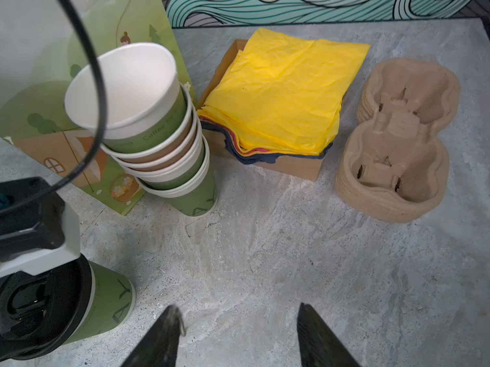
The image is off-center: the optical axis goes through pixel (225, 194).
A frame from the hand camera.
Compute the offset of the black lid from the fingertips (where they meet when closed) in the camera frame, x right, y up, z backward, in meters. -0.150, -0.040, -0.101
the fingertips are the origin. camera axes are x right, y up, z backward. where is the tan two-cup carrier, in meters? 0.202, 0.110, -0.179
